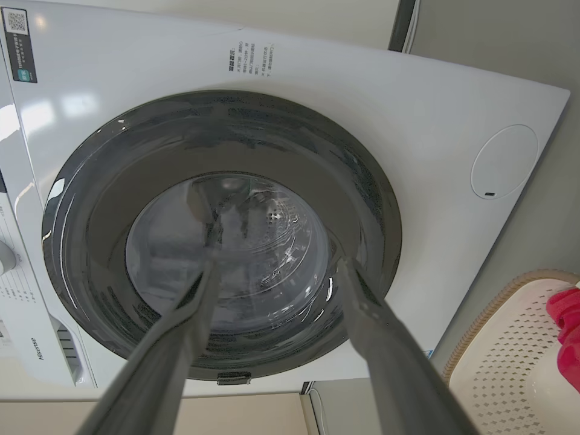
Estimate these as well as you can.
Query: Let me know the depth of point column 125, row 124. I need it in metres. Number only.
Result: 0.254
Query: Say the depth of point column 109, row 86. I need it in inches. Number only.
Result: 9.9
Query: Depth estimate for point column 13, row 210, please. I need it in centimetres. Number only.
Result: 28.5
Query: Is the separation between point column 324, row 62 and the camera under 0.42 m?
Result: Yep.
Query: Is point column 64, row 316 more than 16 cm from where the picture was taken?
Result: Yep.
